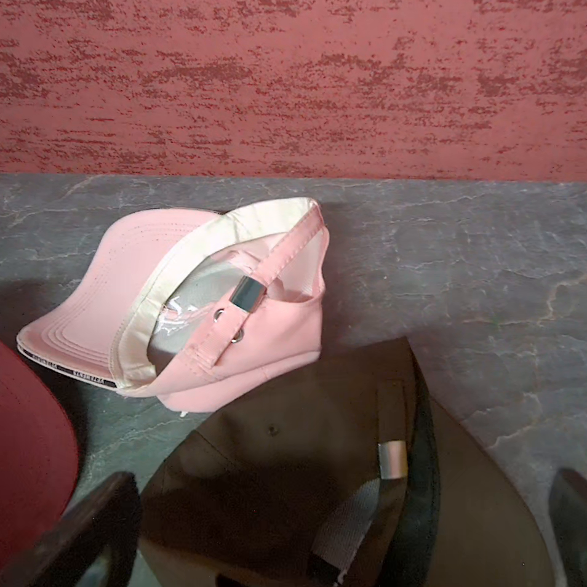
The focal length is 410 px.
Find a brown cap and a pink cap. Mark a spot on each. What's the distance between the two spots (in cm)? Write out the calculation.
Brown cap: at (333, 516), depth ≈ 26.9 cm
Pink cap: at (189, 288), depth ≈ 40.2 cm
Difference across the image ≈ 19.2 cm
Depth difference = 40.2 − 26.9 = 13.3 cm
Distance = √(difference across the image² + depth difference²) = √(19.2² + 13.3²) = 23.4 cm
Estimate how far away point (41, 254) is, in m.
0.45
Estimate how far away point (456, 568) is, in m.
0.24
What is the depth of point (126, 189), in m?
0.51
